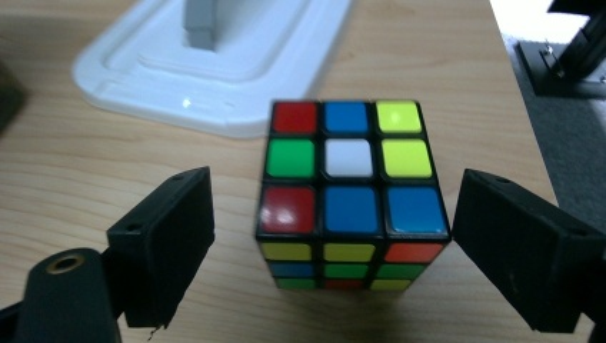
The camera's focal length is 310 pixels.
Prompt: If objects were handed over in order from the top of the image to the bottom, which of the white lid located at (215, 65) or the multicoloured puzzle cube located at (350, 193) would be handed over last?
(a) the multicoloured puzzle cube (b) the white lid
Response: a

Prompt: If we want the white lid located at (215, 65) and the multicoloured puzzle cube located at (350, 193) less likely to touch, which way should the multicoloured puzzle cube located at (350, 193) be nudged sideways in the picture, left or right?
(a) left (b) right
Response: b

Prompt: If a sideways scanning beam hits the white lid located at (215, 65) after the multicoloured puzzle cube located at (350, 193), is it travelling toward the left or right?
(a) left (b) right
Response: a

